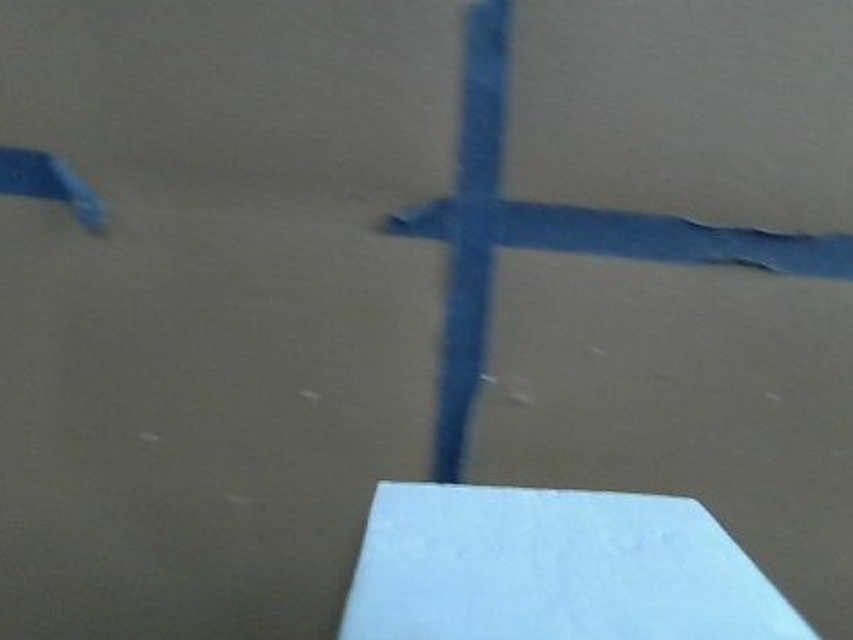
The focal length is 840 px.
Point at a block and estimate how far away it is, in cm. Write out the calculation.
Location: (507, 602)
Edges: (348, 601), (785, 601)
Apparent size = 785 - 348 = 437 px
Real size: about 4.6 cm
Distance from the camera = focal length * real size / apparent size = 840 * 4.6 / 437 = 8.8 cm
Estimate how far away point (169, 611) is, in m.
0.178
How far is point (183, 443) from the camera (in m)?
0.178
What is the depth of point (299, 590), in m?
0.179
